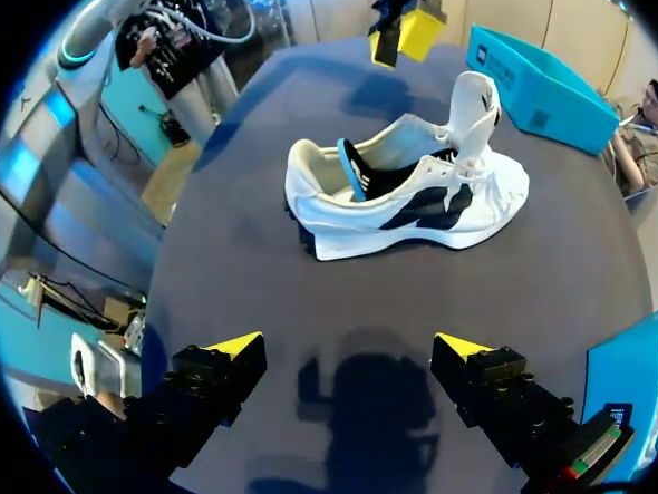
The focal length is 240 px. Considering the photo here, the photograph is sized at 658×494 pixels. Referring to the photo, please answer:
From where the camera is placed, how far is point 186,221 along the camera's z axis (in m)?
0.33

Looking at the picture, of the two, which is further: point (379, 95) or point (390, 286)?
point (379, 95)

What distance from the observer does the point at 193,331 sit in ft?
0.83

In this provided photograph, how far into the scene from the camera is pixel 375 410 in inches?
7.30

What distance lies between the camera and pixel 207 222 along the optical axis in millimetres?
322

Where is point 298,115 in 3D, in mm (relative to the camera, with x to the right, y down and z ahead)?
(-63, -251, 397)

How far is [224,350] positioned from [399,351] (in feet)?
0.59

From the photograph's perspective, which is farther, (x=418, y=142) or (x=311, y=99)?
(x=311, y=99)

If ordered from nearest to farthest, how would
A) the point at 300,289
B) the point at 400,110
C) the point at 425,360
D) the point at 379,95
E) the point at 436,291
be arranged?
the point at 425,360 → the point at 436,291 → the point at 300,289 → the point at 400,110 → the point at 379,95

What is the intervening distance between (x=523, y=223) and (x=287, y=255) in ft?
1.02

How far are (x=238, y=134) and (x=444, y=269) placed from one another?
43.6cm

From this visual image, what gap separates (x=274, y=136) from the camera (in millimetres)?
378

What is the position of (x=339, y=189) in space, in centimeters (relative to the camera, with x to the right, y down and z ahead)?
(1.1, -6.1, 24.3)

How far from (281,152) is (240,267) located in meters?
0.20

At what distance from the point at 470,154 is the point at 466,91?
0.190 feet

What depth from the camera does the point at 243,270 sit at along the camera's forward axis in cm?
27.6

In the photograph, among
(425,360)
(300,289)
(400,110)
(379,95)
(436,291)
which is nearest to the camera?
(425,360)

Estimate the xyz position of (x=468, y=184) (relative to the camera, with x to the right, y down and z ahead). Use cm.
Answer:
(12.8, -5.9, 18.4)

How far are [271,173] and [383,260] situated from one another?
21.2 cm

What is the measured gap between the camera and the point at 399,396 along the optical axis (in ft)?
0.61

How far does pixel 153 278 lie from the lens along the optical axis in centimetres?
30.1

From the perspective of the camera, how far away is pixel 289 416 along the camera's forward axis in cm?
19.6
